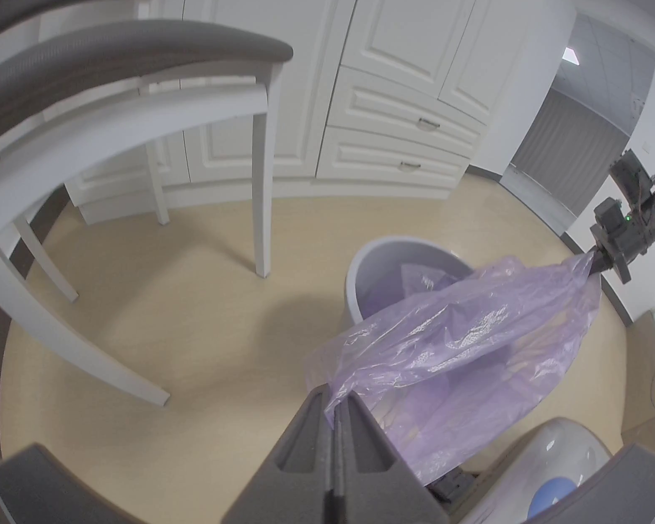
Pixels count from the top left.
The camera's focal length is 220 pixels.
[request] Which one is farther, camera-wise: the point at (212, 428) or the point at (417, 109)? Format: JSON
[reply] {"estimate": "point at (417, 109)"}
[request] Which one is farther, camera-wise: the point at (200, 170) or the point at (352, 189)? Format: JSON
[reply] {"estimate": "point at (352, 189)"}
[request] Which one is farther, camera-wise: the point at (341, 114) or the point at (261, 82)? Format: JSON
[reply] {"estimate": "point at (341, 114)"}
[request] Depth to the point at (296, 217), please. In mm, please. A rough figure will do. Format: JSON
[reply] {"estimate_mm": 695}
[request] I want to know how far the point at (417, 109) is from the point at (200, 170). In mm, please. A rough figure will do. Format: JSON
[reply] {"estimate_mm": 736}
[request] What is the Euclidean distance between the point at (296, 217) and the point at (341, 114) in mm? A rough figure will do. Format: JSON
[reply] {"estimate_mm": 351}
